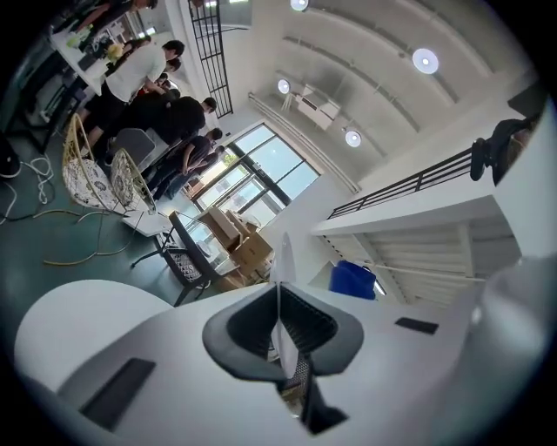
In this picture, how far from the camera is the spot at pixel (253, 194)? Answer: Its depth is about 183.6 in.
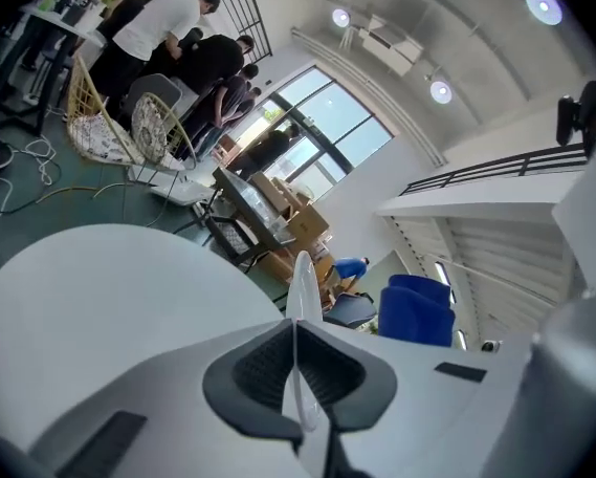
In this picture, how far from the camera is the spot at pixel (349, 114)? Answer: Its depth is about 154.9 in.
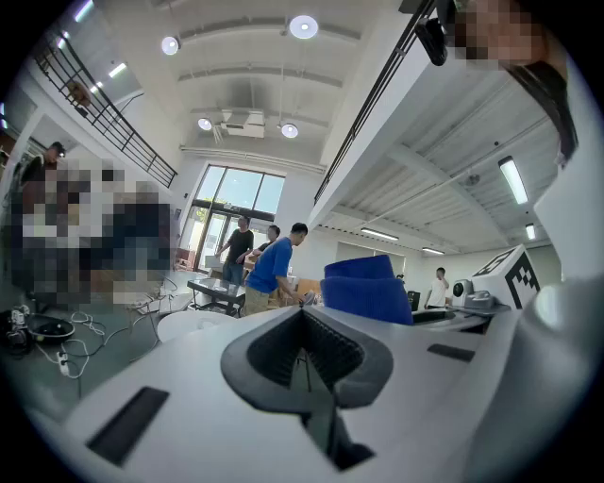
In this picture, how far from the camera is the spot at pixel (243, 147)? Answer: Its depth is about 188.8 in.
